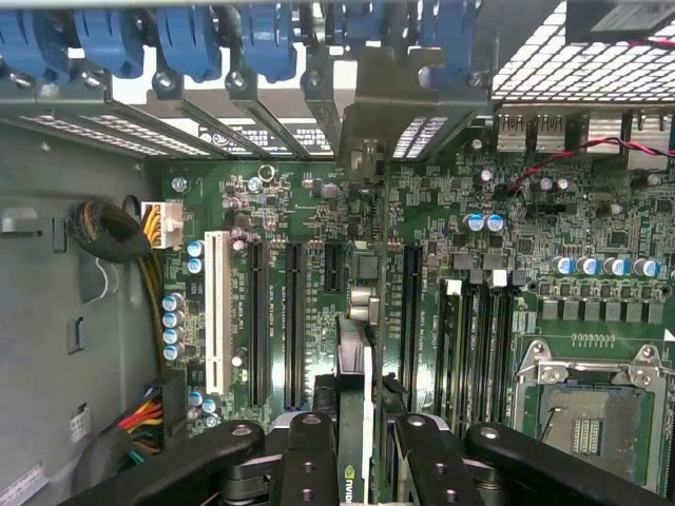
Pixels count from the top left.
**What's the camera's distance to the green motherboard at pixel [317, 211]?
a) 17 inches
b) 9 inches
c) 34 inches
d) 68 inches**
b) 9 inches

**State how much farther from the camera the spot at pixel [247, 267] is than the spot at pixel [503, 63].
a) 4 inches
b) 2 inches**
a) 4 inches

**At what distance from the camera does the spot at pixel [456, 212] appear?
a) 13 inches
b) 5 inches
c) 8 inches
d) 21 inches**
c) 8 inches

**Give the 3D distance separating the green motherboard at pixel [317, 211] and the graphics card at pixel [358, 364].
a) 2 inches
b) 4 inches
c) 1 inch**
b) 4 inches

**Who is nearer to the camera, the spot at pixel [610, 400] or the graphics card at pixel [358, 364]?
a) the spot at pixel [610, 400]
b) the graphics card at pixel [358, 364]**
b) the graphics card at pixel [358, 364]

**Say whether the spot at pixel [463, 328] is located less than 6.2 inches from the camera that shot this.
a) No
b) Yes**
a) No

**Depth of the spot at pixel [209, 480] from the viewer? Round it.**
3 inches

